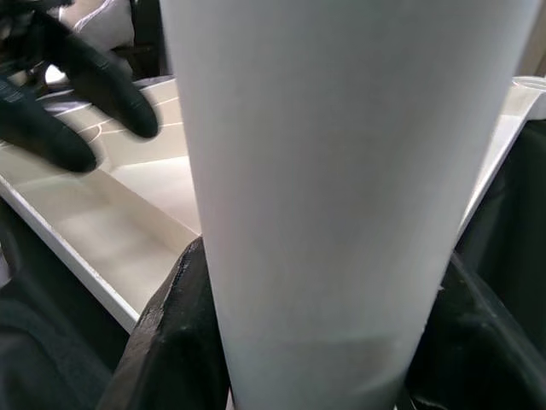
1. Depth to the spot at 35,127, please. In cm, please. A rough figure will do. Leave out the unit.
12
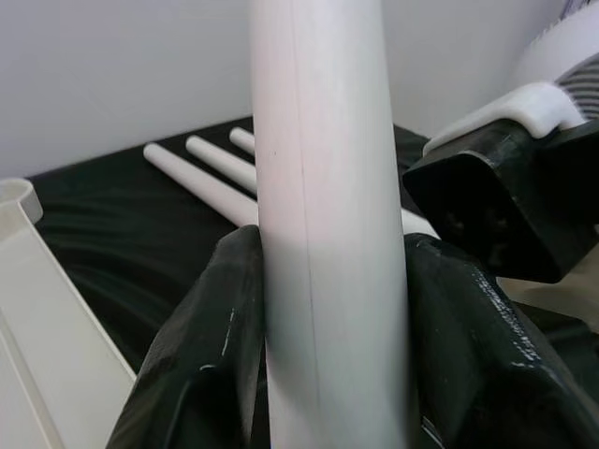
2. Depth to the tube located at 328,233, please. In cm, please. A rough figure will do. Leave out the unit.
8
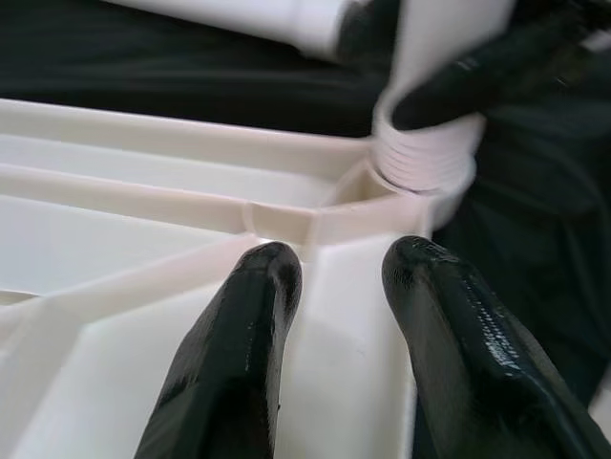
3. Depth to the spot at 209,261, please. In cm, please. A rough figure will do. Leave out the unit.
17
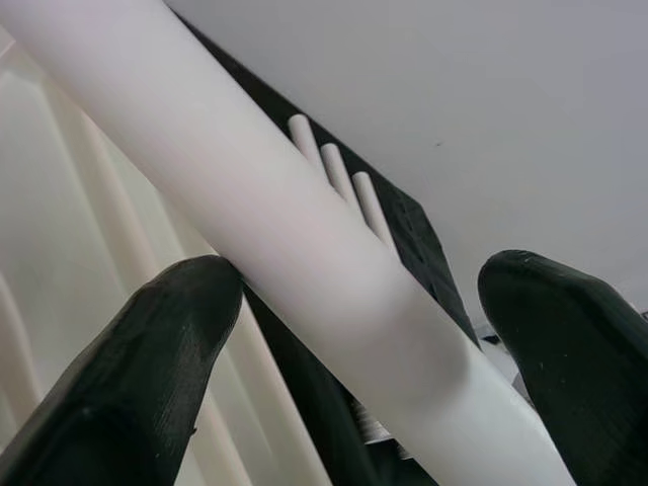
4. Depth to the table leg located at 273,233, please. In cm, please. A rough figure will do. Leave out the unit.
9
